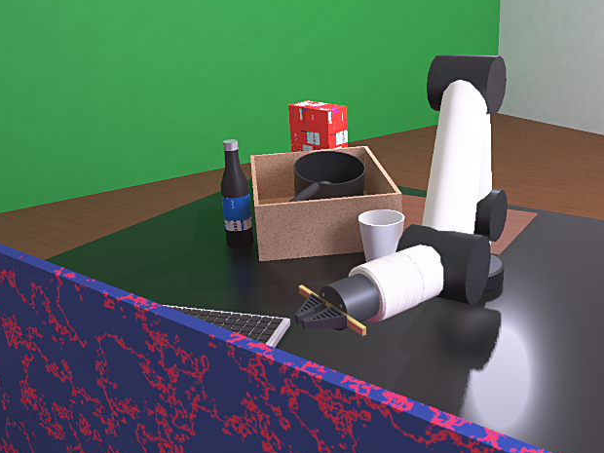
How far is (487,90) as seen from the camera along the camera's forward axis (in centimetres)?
107.3

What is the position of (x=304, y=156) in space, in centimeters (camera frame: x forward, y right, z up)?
(168.2, 0.6, 17.1)

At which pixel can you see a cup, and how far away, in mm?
[380, 235], 1320 mm

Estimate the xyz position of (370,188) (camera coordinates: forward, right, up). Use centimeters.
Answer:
(172.6, 17.1, 9.5)

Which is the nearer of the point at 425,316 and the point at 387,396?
the point at 387,396

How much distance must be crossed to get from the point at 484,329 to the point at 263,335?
1.172 feet

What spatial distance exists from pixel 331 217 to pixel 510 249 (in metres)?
0.37

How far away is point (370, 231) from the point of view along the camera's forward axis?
1.32 m

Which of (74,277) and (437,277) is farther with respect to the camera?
(74,277)

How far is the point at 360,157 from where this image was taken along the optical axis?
177.8cm

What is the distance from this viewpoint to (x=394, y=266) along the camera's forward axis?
85.6cm

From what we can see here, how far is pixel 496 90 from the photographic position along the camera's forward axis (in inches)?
43.59

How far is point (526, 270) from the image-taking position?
4.314 ft

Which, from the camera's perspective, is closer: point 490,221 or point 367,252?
point 490,221

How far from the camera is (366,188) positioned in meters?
1.79

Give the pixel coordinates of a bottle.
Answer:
(236, 200)

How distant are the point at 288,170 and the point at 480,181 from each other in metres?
0.69

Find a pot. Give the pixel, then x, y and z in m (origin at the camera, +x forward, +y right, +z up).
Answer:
[328,170], at (1.731, 0.067, 0.139)

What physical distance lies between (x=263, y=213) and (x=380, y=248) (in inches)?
9.69

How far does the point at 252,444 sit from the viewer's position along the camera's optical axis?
807 millimetres
